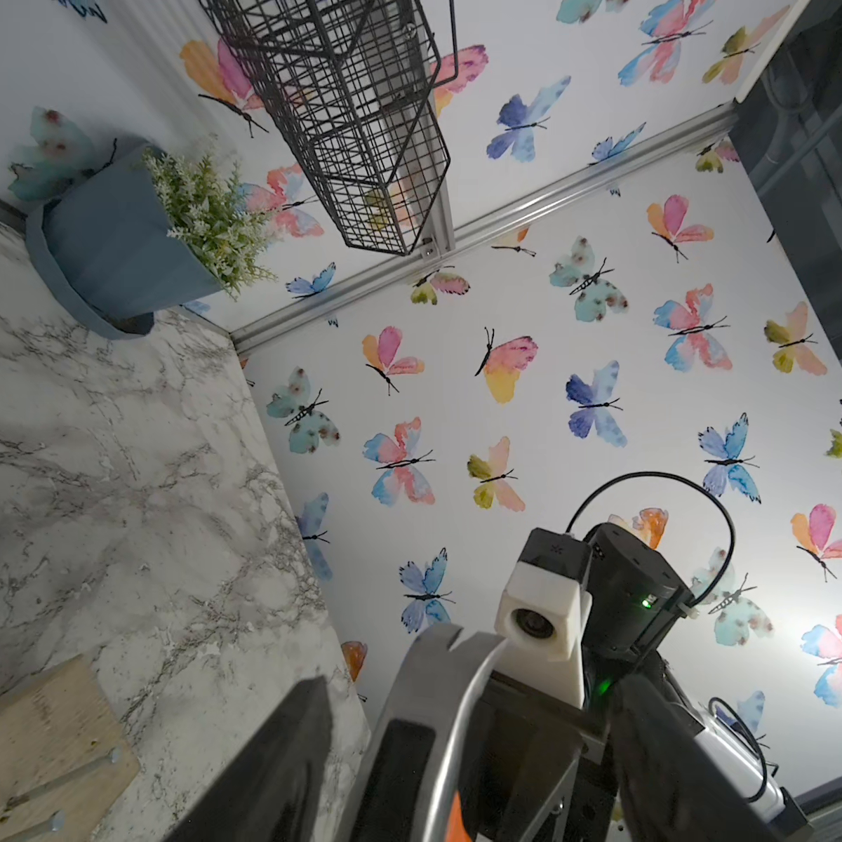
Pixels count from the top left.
- Relative to my fingertips, how far to the side is the wood block? Roughly is fine.
- 0.22m left
- What forward advance puts the fingertips level with the wood block? Roughly is fine.
- Around 0.10m
- In the gripper frame, where vertically is the wood block compared with the gripper's line of pointing? Roughly is fine.
- 0.16m down
